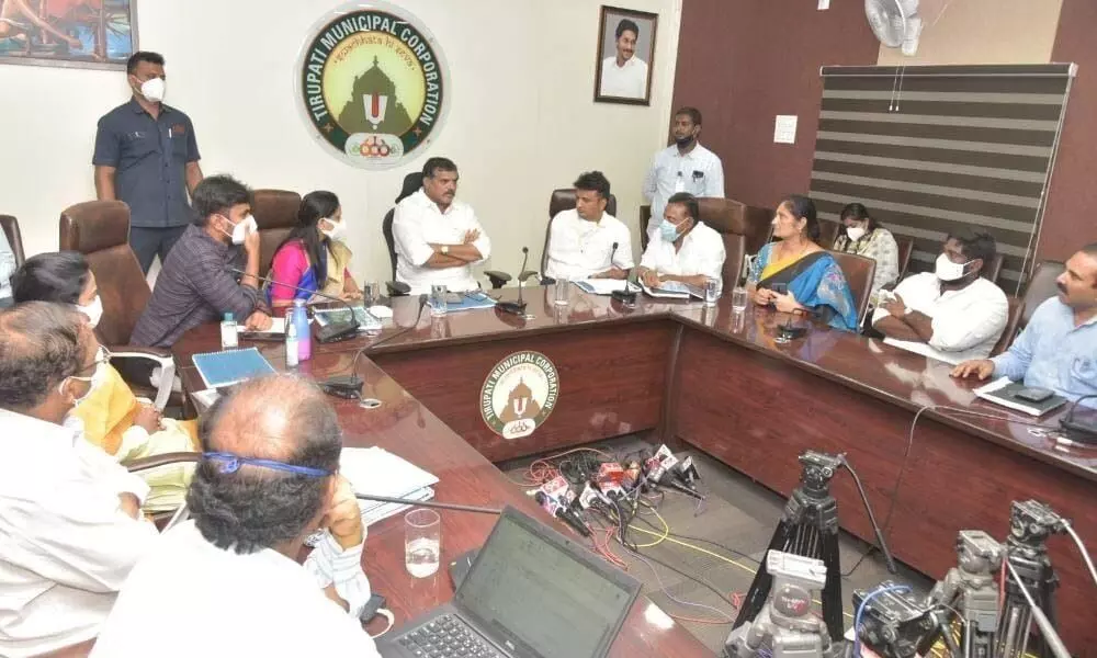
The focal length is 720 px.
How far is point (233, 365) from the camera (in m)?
2.135
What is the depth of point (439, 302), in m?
2.904
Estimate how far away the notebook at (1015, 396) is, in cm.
227.3
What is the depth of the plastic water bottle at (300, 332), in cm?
226.0
